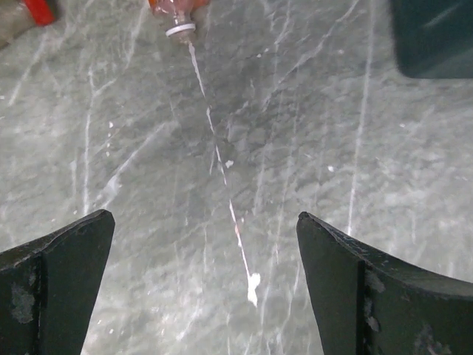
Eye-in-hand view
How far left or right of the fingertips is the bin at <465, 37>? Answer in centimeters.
21 cm to the right
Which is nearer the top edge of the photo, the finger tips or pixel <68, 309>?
the finger tips
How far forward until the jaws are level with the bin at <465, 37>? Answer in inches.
7 in
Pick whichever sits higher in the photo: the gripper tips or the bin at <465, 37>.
the bin at <465, 37>
